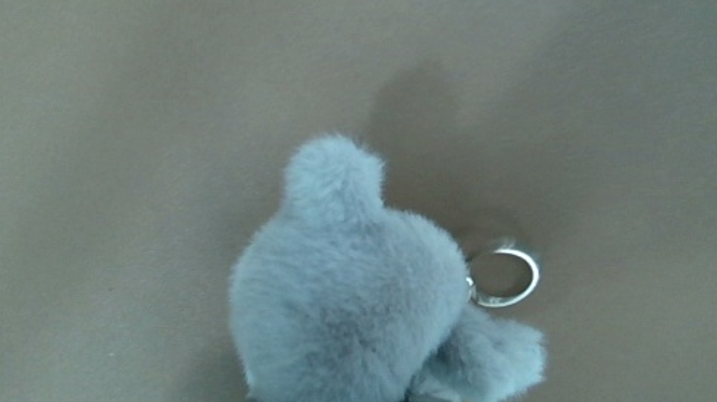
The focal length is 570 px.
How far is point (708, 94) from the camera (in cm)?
16.9
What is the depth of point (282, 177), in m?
0.186
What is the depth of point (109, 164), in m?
0.191
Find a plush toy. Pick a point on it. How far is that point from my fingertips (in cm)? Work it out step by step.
Where the fingertips would meet: at (344, 371), depth ≈ 16.4 cm
Plush toy: at (354, 317), depth ≈ 12.8 cm
Forward = object depth − fingertip depth = 12.8 − 16.4 = -3.6 cm
Right of the fingertips ≈ 0.5 cm
Down from the fingertips ≈ -2.5 cm
Total distance = √(forward² + right² + down²) = √((-3.6)² + 0.5² + (-2.5)²) = 4.4 cm
